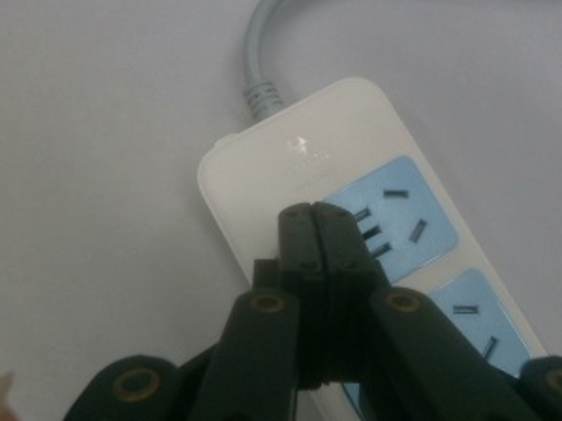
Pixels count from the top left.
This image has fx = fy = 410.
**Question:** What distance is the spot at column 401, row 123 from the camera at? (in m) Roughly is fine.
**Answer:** Roughly 0.14 metres from the viewpoint.

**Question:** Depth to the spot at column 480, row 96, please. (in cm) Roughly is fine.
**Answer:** Roughly 17 centimetres.

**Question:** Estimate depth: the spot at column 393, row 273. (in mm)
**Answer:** 129 millimetres, roughly.

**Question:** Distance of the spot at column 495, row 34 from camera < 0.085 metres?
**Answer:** No.

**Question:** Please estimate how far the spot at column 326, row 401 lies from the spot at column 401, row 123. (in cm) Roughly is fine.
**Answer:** Around 9 centimetres, point to point.

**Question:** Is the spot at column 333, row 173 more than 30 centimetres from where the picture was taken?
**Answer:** No.

